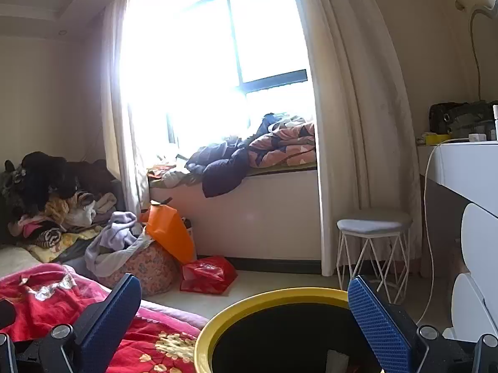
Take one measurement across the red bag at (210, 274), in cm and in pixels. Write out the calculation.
Real size ~ 34.9 cm
Edges: (182, 271), (235, 277)
Apparent size = sqrt((235 - 182)**2 + (277 - 271)**2) = 53 px
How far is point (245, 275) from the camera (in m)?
1.691
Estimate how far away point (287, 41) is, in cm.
195.0
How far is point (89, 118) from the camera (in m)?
2.362
